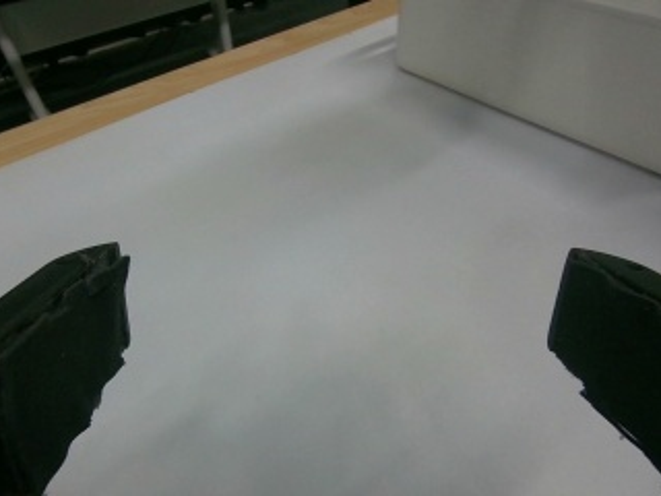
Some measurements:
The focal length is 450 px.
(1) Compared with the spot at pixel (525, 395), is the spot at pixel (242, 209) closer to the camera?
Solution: no
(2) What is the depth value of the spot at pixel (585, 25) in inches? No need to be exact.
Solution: 12 inches
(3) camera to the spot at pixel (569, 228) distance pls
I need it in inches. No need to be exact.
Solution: 11 inches
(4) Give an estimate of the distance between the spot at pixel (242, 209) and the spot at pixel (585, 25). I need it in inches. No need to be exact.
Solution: 10 inches
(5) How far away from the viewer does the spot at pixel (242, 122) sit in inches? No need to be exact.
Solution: 15 inches
